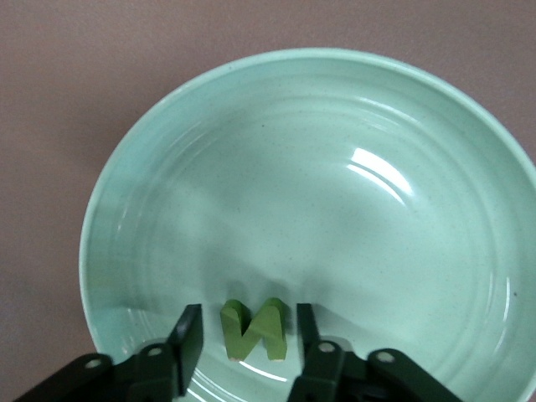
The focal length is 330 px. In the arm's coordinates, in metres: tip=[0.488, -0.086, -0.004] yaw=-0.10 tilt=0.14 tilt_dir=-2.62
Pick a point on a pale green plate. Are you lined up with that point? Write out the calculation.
Pale green plate: at (332, 179)
Where the gripper would land: (248, 320)
Error right in the picture ≈ 0.039 m
Error up in the picture ≈ 0.072 m
Picture right, in the arm's axes = (cos(yaw), sin(yaw)) = (cos(-0.10), sin(-0.10)) = (0.995, -0.100)
Picture up, in the arm's axes = (-sin(yaw), cos(yaw)) = (0.100, 0.995)
Move = error right * picture right + error up * picture up = 0.039 * (0.995, -0.100) + 0.072 * (0.100, 0.995) = (0.046, 0.068) m
New position = tip + move = (0.488, -0.086) + (0.046, 0.068) = (0.534, -0.018) m
Length of the move = sqrt(0.046^2 + 0.068^2) = 0.082 m
Lined up (within 0.02 m)? 0.082 >= 0.02, so no
